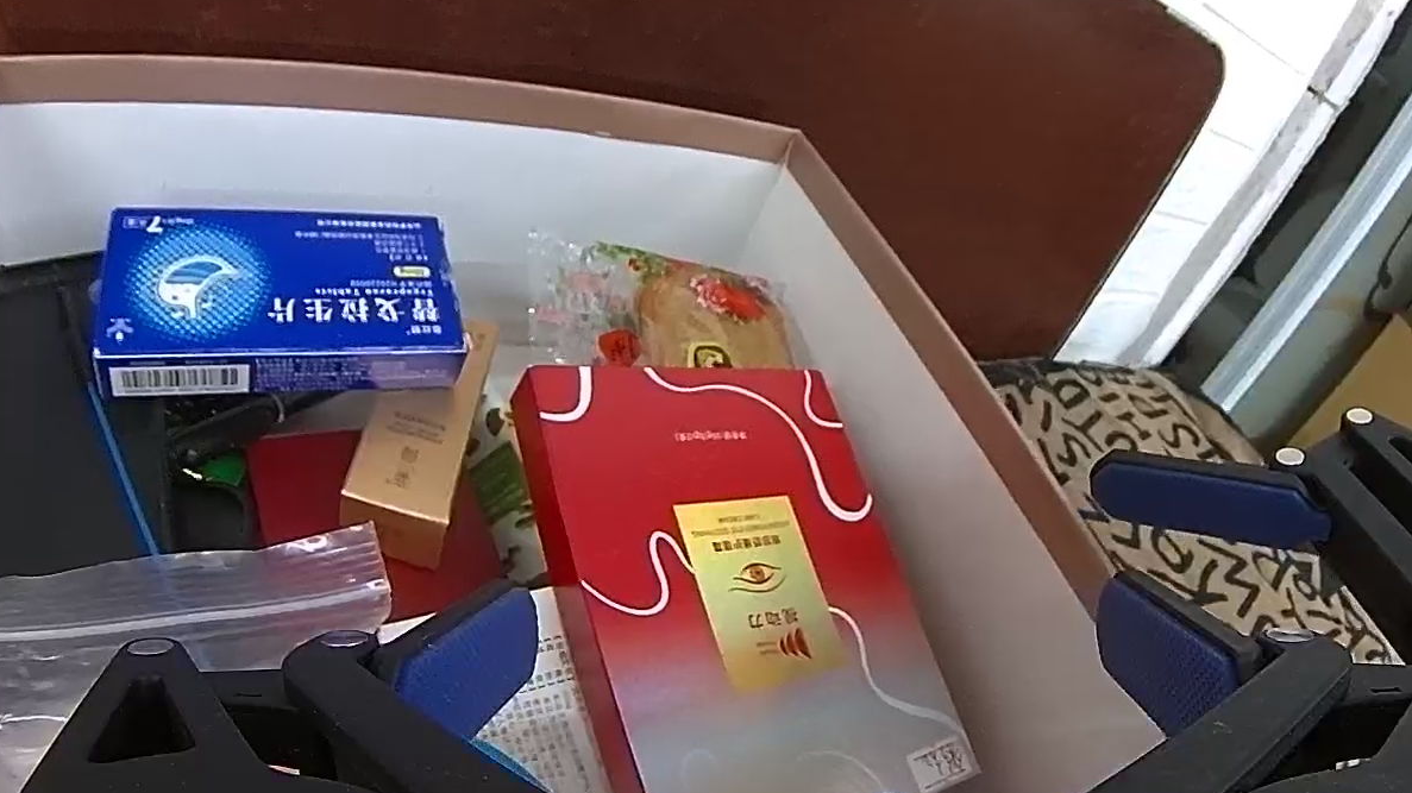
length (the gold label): 5.1 cm
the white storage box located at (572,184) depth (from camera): 29.8 cm
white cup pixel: not in frame
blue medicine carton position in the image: (281,303)
